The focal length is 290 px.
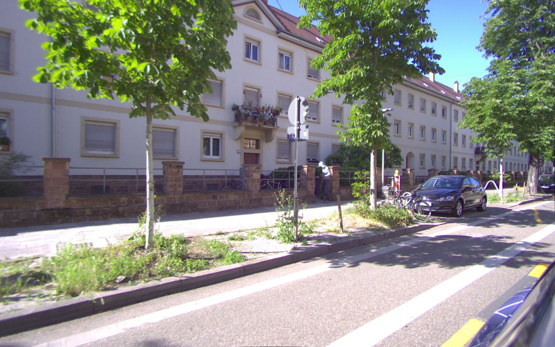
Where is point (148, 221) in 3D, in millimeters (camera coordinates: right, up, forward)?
(-3329, -1316, 7620)

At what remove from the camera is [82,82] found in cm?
411

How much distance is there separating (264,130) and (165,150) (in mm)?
6295

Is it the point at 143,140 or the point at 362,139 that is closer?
the point at 362,139

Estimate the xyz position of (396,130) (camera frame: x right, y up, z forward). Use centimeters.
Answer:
(1190, 374, 2788)

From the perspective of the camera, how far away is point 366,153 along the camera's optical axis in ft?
64.1

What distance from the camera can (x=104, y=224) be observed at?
708 cm

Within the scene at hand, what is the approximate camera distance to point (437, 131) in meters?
33.5

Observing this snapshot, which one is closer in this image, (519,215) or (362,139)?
(362,139)

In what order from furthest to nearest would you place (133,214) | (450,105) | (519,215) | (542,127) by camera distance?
1. (450,105)
2. (542,127)
3. (519,215)
4. (133,214)

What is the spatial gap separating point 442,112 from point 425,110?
14.6 ft

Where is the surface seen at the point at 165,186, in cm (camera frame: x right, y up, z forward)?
(-338, -49, 894)

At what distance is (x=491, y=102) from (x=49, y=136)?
22404 millimetres

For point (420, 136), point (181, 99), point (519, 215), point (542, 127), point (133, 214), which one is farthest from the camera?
point (420, 136)

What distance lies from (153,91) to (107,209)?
15.1ft

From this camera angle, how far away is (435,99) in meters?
32.9

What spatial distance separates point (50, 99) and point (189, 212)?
26.6ft

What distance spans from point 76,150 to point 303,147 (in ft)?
43.8

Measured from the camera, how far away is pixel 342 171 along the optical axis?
14.5m

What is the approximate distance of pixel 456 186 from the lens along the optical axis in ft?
35.5

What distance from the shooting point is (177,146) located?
49.2ft

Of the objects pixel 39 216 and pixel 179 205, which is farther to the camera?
pixel 179 205

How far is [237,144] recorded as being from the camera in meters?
17.1
